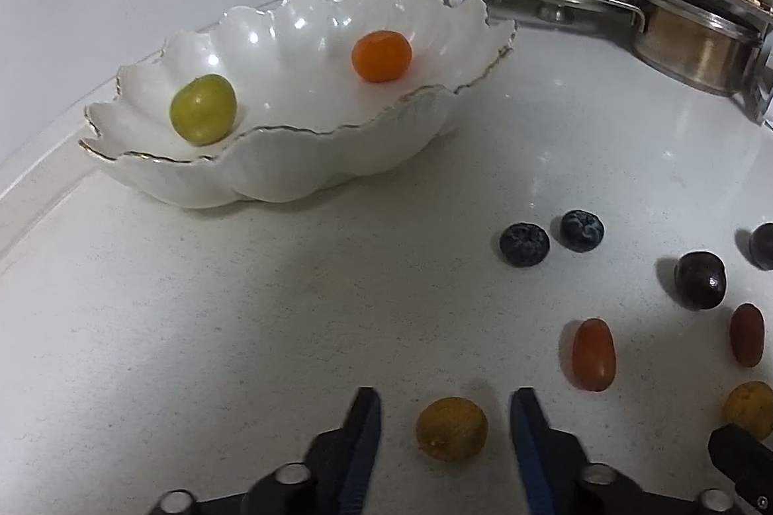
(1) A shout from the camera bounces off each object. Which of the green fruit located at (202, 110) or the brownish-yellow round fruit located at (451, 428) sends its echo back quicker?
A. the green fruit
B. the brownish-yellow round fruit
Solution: B
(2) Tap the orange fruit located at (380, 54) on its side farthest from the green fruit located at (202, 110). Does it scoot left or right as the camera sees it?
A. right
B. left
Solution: B
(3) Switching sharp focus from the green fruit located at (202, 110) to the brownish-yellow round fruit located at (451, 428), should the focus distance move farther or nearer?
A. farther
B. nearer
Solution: B
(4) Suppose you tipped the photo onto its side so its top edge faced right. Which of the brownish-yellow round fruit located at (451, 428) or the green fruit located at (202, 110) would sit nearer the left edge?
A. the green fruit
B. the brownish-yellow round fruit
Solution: B
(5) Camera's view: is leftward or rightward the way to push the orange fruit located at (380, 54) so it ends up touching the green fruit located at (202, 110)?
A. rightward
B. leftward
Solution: B
